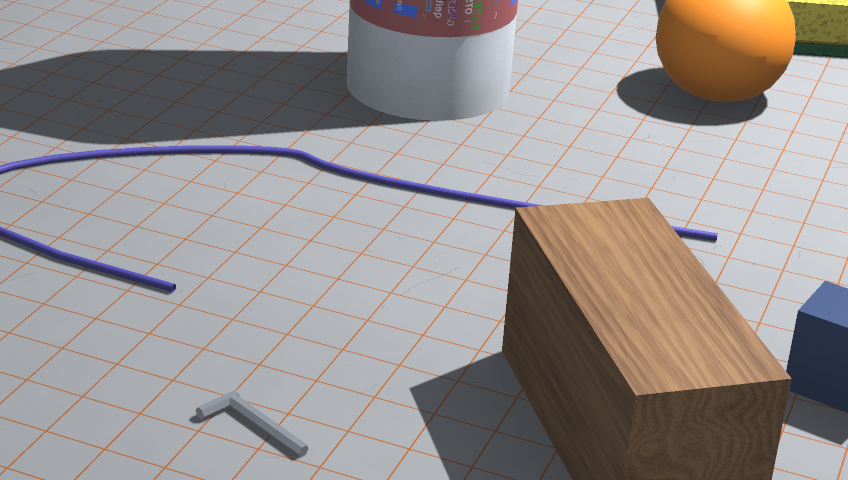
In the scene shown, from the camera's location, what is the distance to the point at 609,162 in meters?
0.722

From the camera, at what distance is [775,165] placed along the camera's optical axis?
0.729m

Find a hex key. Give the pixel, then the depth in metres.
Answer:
[254, 418], 0.539 metres

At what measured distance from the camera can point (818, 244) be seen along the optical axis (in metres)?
0.669

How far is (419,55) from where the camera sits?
734mm

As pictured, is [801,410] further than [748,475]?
Yes

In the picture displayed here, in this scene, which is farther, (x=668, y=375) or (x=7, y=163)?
(x=7, y=163)

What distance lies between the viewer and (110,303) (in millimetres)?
600

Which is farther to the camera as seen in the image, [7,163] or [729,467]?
[7,163]

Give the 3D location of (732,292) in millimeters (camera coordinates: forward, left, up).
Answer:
(632, -116, -20)

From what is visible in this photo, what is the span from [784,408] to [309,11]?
43.6 centimetres

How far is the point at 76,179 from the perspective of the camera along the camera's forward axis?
0.681 metres

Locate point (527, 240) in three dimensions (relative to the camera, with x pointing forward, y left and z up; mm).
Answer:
(550, -34, 0)

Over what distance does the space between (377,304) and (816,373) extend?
6.18 inches

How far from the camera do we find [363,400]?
1.826ft

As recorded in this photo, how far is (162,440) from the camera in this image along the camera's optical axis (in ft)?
1.742

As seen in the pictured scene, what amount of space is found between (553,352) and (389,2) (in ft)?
0.803
